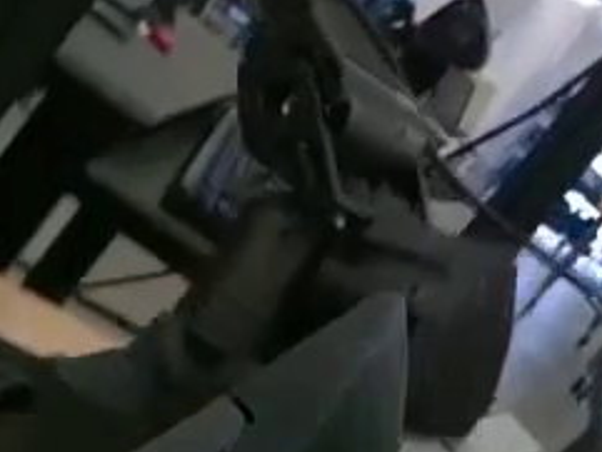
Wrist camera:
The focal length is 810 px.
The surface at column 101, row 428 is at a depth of 30.4cm.
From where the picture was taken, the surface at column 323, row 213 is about 31.8cm away.
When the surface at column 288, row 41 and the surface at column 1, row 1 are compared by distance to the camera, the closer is the surface at column 288, row 41.
